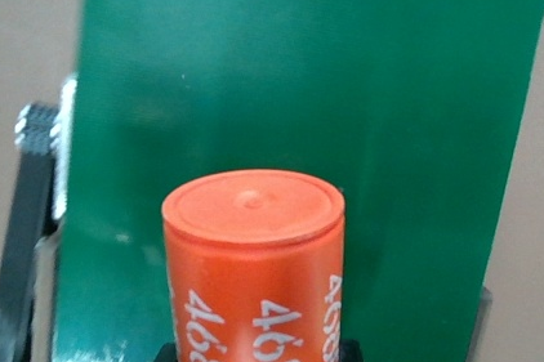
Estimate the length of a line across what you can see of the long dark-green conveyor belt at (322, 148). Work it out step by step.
Physical size ≈ 14.6 cm
Edges: (74, 124), (509, 166)
Size in pixels = √((509 − 74)² + (166 − 124)²) = 437 px
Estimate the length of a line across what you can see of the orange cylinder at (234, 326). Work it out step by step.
Physical size ≈ 4.3 cm
Edges: (175, 326), (339, 326)
Size in pixels = 339 − 175 = 164 px
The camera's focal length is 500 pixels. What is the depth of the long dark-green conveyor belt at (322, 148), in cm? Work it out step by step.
Depth = focal length × physical size / size in pixels = 500 × 14.6 / 437 = 16.7 cm
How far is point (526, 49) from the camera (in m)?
0.17
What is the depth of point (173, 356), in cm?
14.8
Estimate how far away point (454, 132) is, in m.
0.17
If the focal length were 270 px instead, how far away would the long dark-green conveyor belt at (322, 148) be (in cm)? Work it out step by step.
Depth = focal length × physical size / size in pixels = 270 × 14.6 / 437 = 9.0 cm
